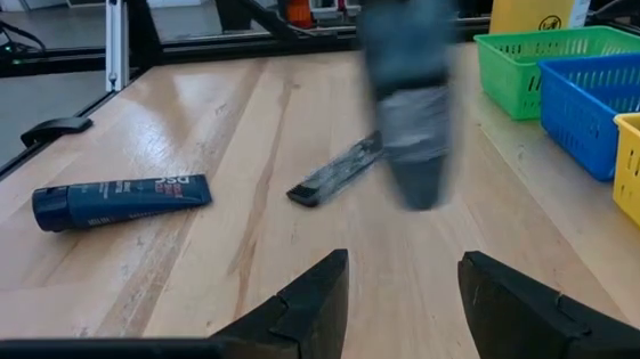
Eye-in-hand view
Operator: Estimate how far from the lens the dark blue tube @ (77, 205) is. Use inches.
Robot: approximately 9.2 in
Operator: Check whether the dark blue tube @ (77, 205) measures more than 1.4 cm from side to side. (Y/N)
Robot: Y
